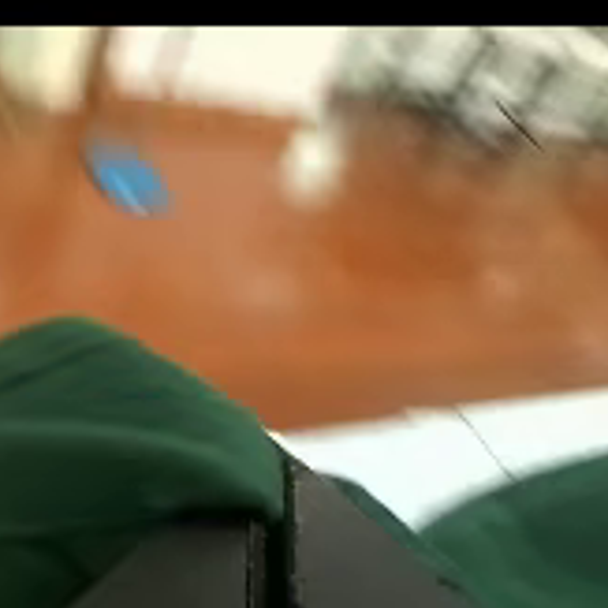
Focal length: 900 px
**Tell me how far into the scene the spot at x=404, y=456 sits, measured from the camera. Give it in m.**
Approx. 1.057 m

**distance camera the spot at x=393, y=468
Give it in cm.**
Approx. 103.3 cm

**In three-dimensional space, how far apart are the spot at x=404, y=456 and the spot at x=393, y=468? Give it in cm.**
Approx. 3.0 cm

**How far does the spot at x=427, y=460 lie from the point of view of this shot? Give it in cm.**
Approx. 106.8 cm

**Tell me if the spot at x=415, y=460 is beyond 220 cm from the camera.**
No

